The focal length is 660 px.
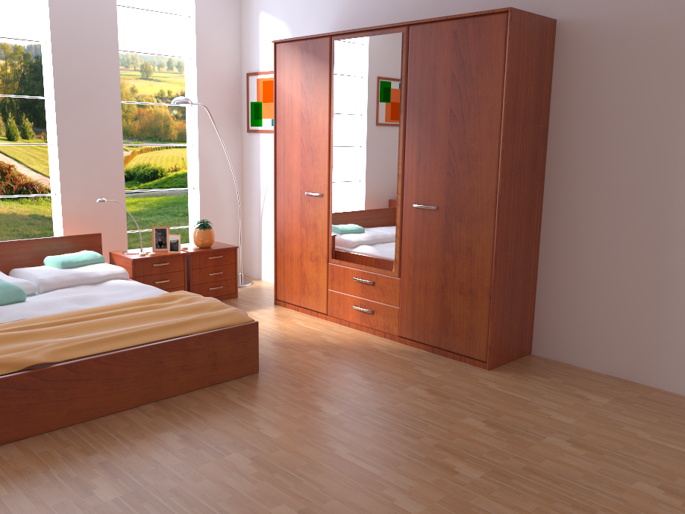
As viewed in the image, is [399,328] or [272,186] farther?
[272,186]

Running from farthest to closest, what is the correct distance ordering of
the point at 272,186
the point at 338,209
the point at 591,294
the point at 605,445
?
the point at 272,186
the point at 338,209
the point at 591,294
the point at 605,445

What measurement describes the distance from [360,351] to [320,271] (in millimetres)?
877

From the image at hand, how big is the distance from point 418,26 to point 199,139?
99.8 inches

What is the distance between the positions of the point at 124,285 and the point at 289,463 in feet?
7.24

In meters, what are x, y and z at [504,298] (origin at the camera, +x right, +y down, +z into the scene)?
(0.93, 0.24, 3.80)

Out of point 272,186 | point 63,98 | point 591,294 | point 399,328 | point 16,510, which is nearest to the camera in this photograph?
point 16,510

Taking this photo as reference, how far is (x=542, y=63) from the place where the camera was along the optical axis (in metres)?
3.72

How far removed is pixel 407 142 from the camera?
406 cm

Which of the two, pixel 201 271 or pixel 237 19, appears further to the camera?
pixel 237 19

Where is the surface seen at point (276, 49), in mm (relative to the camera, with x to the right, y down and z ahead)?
(-482, -1516, 4868)

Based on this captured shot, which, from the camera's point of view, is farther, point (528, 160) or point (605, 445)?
point (528, 160)

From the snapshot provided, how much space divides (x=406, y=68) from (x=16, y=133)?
4.51m

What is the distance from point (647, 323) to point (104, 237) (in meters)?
3.99

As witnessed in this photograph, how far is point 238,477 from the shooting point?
2575 mm

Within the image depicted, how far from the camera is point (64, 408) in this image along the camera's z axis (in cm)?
297

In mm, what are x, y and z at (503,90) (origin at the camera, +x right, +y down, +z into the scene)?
(862, -892, 3545)

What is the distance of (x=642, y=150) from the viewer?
11.5 feet

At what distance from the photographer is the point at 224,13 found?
5.77m

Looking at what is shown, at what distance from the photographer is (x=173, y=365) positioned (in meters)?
3.33

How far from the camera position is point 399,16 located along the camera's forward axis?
4.59 meters

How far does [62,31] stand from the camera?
487cm

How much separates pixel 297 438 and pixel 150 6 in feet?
19.0
